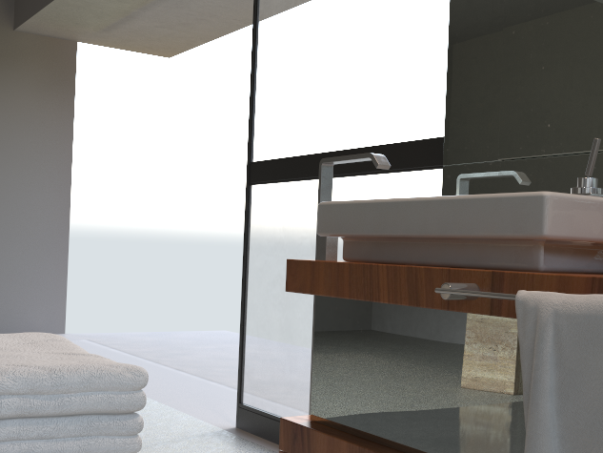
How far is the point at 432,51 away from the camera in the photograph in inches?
195

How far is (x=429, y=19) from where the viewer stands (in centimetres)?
504

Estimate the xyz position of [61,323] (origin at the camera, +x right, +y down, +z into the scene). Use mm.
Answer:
(-1895, 769, 6711)

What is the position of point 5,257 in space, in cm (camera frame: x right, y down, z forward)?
(-225, 24, 648)

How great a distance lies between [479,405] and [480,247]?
1.05 ft

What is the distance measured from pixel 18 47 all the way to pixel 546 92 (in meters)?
5.39

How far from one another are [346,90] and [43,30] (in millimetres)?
2527

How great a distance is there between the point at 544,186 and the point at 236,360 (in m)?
3.72

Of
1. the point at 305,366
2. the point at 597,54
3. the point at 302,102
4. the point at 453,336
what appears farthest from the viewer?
the point at 305,366

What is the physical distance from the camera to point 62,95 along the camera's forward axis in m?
6.73

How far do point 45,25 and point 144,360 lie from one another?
2684 mm

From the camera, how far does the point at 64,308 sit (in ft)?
22.1

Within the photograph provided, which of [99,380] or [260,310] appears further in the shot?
[260,310]

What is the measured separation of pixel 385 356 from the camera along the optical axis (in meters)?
1.86

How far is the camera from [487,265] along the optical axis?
5.57 ft

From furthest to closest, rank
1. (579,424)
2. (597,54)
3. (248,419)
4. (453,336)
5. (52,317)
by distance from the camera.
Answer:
(52,317) > (248,419) > (597,54) > (453,336) > (579,424)

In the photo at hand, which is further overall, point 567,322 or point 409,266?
point 409,266

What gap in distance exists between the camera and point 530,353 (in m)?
1.33

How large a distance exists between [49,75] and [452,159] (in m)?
5.06

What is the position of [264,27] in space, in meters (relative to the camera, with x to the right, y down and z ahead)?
(-0.27, -1.43, 6.13)

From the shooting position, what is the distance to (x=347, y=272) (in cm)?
192

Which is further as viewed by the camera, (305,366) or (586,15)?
(305,366)

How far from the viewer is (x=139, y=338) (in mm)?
6617
